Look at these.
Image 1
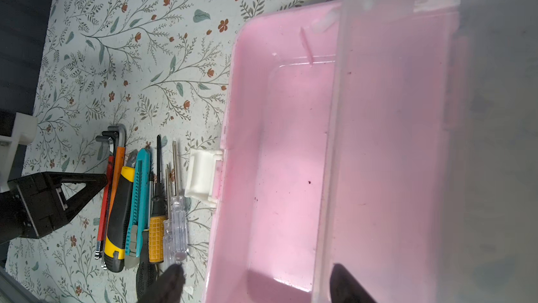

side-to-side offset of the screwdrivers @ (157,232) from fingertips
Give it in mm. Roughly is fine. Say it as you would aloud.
One hundred twenty-seven millimetres left

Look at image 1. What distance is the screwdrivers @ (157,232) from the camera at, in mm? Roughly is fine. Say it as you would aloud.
Two hundred eighty-two millimetres

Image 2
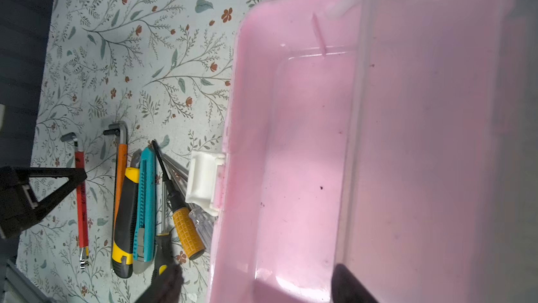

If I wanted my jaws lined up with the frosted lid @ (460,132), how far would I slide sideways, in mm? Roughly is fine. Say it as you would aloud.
One hundred fifty-one millimetres right

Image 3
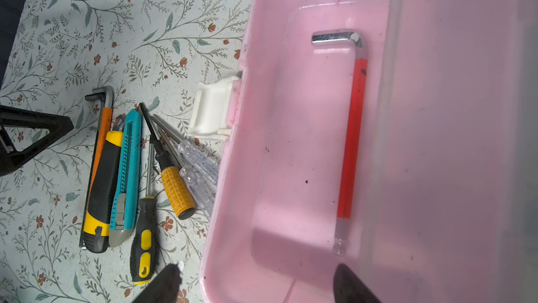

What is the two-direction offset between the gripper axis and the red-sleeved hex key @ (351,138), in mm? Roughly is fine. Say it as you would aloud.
Eighty-two millimetres right and sixteen millimetres up

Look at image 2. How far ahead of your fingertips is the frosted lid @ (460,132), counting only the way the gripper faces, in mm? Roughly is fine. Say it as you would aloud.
Eighty-four millimetres

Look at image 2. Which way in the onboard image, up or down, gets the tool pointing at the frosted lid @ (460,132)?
Up

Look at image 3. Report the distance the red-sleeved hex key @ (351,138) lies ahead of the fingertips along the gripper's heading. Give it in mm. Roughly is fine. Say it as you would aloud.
One hundred five millimetres

